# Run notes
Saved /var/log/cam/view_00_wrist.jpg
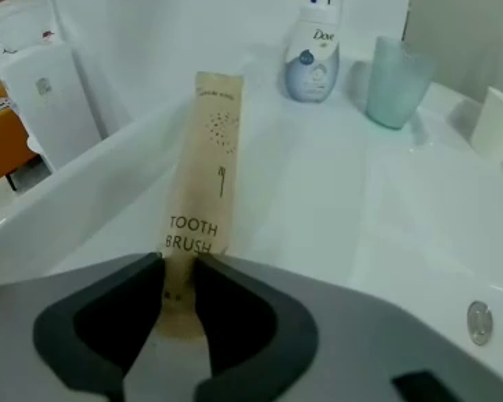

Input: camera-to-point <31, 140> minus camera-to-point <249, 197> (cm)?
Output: 40.7 cm
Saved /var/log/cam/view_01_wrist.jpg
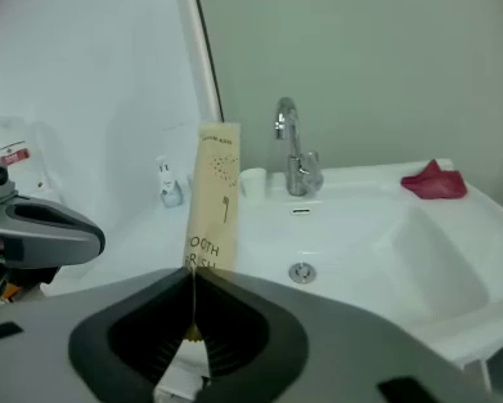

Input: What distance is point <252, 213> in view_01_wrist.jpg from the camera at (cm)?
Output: 54.9 cm
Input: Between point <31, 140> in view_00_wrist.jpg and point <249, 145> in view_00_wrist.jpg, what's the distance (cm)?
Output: 105.9 cm
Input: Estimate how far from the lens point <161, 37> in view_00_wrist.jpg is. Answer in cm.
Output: 35.7 cm
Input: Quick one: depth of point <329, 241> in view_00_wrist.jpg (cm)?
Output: 14.6 cm
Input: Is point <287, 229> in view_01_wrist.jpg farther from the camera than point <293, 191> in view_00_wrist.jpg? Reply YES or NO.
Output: YES
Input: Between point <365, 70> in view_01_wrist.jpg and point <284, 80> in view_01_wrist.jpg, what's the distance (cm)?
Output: 29.2 cm
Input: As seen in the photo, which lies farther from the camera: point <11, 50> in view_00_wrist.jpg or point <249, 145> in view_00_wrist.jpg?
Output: Point <11, 50> in view_00_wrist.jpg
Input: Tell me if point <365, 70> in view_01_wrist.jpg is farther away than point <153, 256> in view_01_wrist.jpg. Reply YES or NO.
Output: YES
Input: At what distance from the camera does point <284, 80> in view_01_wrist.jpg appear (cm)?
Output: 61.6 cm
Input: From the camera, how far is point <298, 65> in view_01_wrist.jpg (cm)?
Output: 58.9 cm
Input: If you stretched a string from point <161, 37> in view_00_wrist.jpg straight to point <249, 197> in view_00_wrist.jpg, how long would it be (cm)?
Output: 46.7 cm
